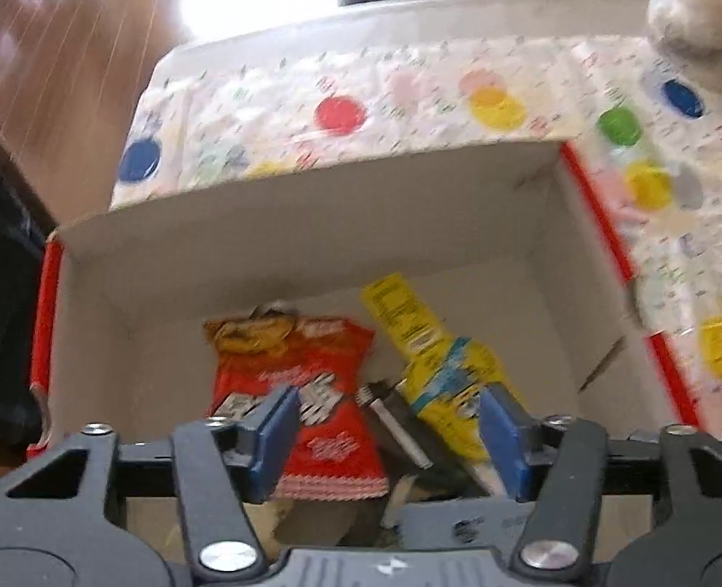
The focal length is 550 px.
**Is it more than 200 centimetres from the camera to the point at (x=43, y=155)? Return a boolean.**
false

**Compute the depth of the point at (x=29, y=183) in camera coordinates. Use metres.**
0.547 metres

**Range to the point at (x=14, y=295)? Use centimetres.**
50.7 centimetres

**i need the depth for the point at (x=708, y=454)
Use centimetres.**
8.1 centimetres

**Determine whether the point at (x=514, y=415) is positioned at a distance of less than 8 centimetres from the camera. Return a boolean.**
false

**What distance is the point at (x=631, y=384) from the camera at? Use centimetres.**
23.1 centimetres

